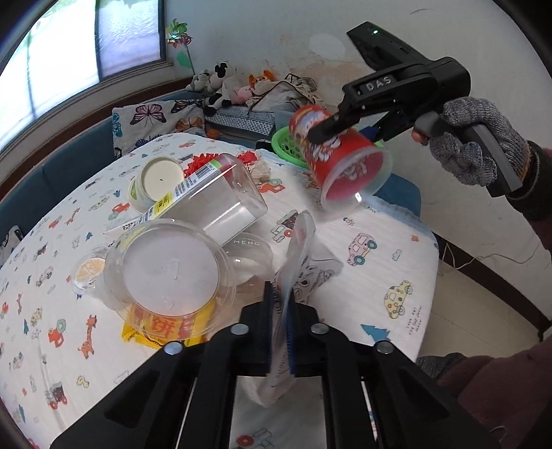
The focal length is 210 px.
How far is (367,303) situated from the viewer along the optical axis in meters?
0.185

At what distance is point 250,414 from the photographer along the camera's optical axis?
118 mm

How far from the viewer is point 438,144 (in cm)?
15.1

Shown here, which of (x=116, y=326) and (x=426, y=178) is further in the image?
(x=426, y=178)

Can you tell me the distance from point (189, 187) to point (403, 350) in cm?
22.6

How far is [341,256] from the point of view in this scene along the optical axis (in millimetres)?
224

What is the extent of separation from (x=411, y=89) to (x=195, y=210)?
0.645 feet

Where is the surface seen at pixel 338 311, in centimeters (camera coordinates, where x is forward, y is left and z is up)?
(18.0, -5.7, -7.0)

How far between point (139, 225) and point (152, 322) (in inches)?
3.05

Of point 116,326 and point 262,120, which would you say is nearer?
point 116,326

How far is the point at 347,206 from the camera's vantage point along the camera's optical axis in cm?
28.1

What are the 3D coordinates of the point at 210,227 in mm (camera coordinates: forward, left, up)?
(156, 49, 6)

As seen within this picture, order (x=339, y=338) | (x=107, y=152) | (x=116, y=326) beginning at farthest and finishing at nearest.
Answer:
(x=107, y=152) > (x=116, y=326) > (x=339, y=338)

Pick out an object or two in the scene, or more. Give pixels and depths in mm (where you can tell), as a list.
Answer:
- white paper cup [155,183]: 199 mm
- table [380,276]: 205 mm
- yellow snack packet [166,328]: 141 mm
- clear jar [221,197]
- thin white plastic wrapper [297,256]

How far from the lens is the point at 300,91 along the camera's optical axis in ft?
2.922

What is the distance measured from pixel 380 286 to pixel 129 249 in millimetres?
226

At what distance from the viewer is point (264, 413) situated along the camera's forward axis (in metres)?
0.119

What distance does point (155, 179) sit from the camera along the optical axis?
198mm
